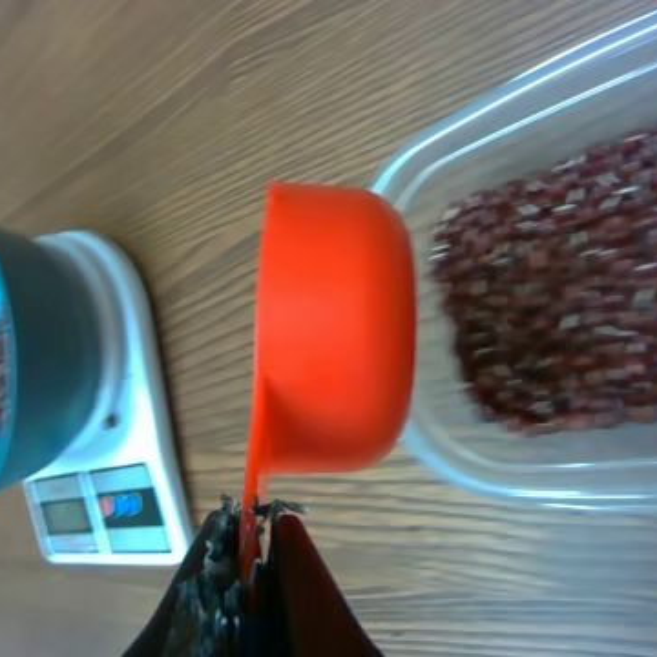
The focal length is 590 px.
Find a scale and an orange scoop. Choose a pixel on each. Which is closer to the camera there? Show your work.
Scale: at (104, 495), depth ≈ 37.8 cm
Orange scoop: at (336, 274), depth ≈ 10.3 cm
Comparison: 10.3 < 37.8
Answer: orange scoop
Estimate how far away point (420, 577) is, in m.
0.263
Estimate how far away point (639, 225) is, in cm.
18.2
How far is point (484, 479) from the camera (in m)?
0.173
